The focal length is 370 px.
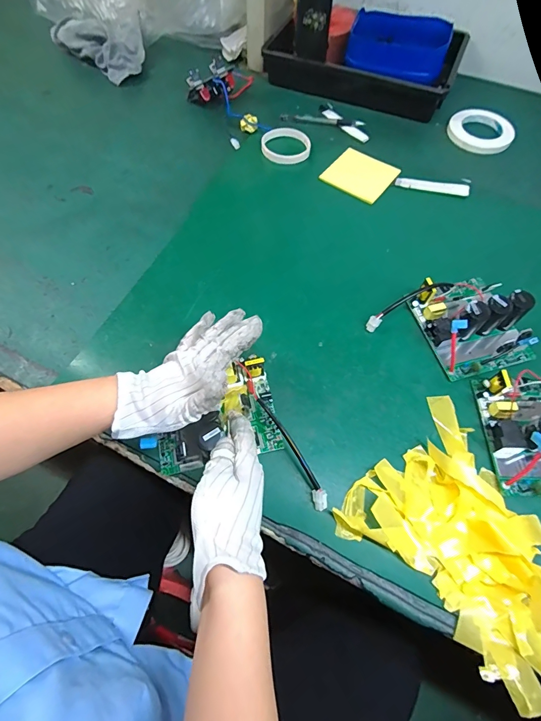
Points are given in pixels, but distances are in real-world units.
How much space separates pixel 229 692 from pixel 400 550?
207 millimetres

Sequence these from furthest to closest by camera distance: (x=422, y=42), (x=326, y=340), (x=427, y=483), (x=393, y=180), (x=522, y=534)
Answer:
(x=422, y=42)
(x=393, y=180)
(x=326, y=340)
(x=427, y=483)
(x=522, y=534)

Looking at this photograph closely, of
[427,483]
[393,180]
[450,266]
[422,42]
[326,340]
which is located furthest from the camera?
[422,42]

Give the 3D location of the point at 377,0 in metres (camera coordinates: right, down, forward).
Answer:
(0.238, -0.799, 0.817)

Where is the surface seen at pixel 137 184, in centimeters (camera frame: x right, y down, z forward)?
(-23.1, -30.5, 63.6)

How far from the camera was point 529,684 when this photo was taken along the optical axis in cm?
33.0

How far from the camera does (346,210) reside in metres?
0.615

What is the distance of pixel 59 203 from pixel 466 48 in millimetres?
889

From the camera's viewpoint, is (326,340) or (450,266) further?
(450,266)

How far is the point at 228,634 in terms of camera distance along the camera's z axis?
0.253 metres

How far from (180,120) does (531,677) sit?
1003 mm

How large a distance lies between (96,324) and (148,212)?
0.214 meters

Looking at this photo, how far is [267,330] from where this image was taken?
0.505 meters

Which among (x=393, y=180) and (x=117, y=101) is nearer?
(x=393, y=180)

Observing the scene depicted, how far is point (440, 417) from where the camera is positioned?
451mm

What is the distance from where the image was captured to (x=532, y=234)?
0.588 metres

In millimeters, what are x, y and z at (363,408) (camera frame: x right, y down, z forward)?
(115, 59, 454)

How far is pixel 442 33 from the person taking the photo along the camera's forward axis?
0.743 m

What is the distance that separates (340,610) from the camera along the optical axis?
1.767 feet

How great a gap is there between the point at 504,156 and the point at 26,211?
0.858 metres

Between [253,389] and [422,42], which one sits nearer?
[253,389]

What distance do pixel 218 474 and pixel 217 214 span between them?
44.3 centimetres

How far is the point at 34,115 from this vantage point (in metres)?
0.764
